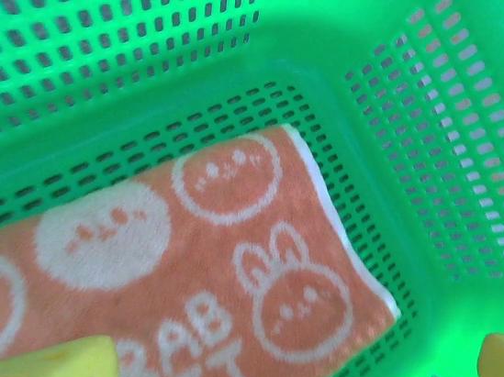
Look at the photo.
<question>Measured against the green basket located at column 431, row 107, does the orange towel located at column 215, row 263 sit left or right in the frame?</question>
<answer>Left.</answer>
<question>Judging by the image, which way, down or up, should the green basket located at column 431, row 107 go to reach the orange towel located at column 215, row 263?</question>
<answer>Down.</answer>
<question>Does the gripper overshoot the green basket located at column 431, row 107 with its fingertips when it advances 260 mm in its pointing direction? Reply YES or NO.</question>
<answer>YES.</answer>
